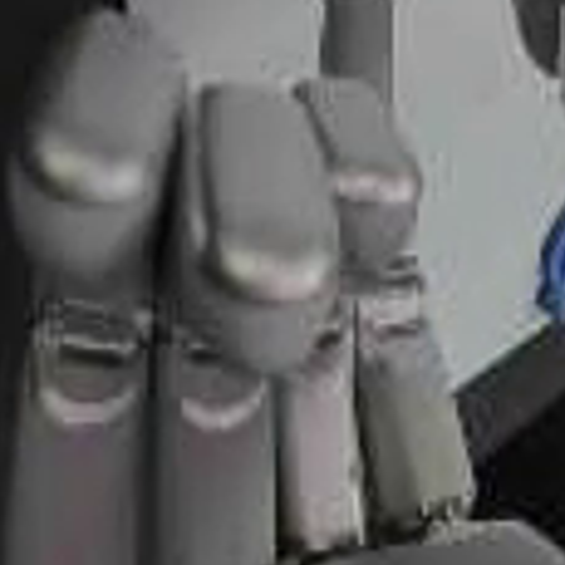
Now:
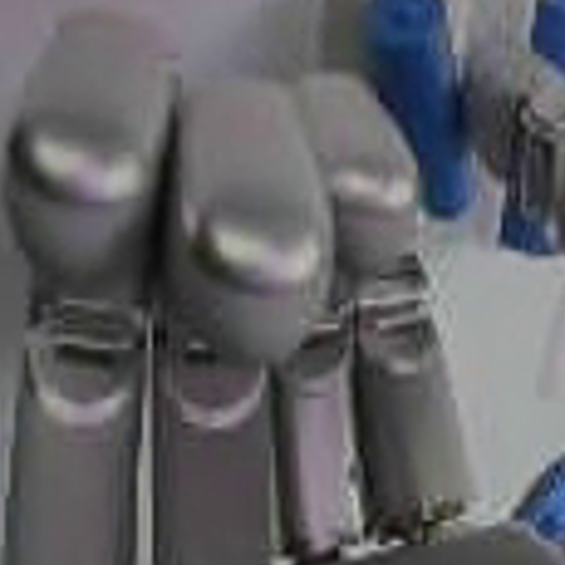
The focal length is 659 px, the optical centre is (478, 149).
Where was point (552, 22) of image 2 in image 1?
out of view
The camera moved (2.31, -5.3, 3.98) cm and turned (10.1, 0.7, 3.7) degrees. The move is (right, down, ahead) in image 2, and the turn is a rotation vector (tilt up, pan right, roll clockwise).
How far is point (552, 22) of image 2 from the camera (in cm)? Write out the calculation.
Same point in image 1: out of view, so can't triangulate
Depth ≈ 16.0 cm
